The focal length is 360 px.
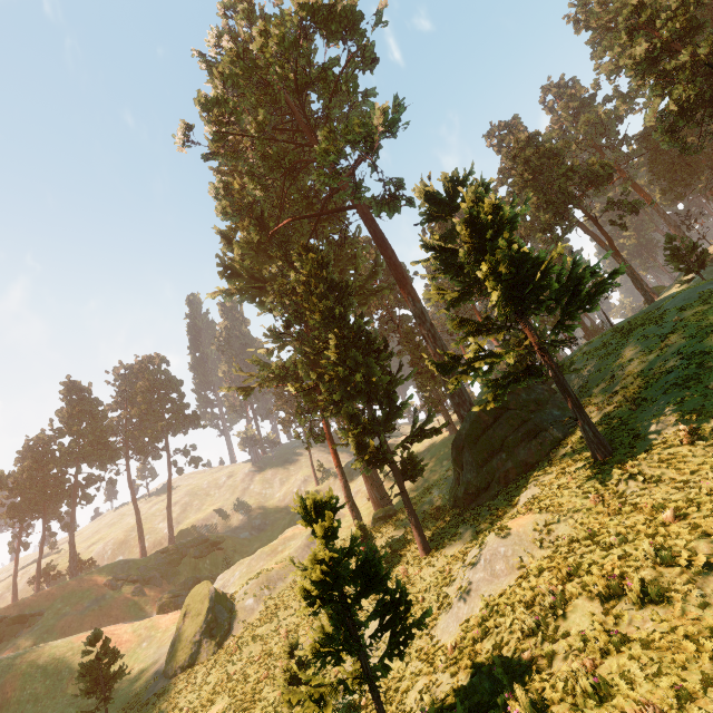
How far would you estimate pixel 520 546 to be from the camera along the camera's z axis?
42.4 feet

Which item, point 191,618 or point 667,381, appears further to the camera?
point 191,618

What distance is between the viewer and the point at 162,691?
24.5 metres

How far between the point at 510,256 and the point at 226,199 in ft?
99.8

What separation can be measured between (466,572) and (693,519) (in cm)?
907

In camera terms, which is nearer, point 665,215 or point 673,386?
point 673,386

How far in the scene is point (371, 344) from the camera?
82.2 ft

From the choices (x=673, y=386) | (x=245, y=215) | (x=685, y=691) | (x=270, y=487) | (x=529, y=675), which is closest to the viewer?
(x=685, y=691)

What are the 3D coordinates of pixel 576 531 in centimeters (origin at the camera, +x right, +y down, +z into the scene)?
(693, 553, 1123)

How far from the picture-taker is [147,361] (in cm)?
6881

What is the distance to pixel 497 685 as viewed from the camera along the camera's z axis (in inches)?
304

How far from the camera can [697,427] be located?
42.3 feet

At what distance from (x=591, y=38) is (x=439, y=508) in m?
68.9

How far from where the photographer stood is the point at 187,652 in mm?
25891

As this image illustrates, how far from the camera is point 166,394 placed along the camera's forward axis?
6700 cm

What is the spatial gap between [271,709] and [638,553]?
16975 millimetres

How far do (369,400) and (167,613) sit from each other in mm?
41174

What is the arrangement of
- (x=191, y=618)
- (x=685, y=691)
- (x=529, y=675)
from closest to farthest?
(x=685, y=691)
(x=529, y=675)
(x=191, y=618)

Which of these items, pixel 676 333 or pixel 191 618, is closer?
pixel 676 333

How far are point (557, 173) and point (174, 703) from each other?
53.5 m

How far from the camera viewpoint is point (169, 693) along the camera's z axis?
23734mm

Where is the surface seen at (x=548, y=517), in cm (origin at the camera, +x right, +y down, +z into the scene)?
(710, 595, 1318)

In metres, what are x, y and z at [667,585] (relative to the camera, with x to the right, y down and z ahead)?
(6.57, 4.83, 7.52)
